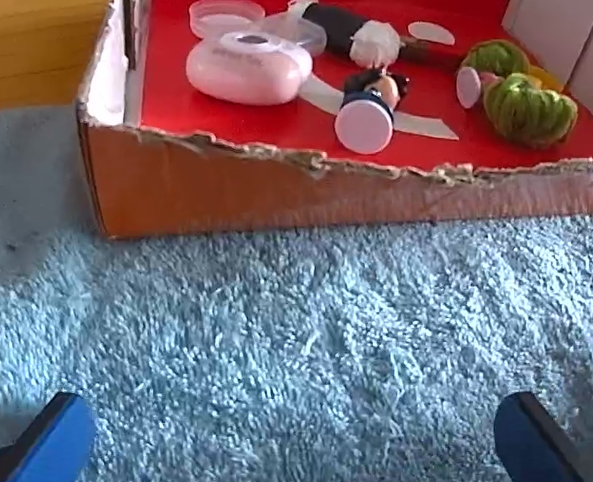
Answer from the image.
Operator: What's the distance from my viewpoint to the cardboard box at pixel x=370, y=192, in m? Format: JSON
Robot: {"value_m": 0.134}
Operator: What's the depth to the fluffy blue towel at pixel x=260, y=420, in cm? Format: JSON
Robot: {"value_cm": 11.7}
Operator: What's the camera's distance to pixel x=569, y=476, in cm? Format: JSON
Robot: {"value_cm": 7.1}
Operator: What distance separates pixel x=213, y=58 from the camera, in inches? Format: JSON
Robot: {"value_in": 7.4}
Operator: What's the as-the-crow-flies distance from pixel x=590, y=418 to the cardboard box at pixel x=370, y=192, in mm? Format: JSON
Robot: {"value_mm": 101}
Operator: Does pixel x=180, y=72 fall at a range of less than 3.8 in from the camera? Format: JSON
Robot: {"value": false}
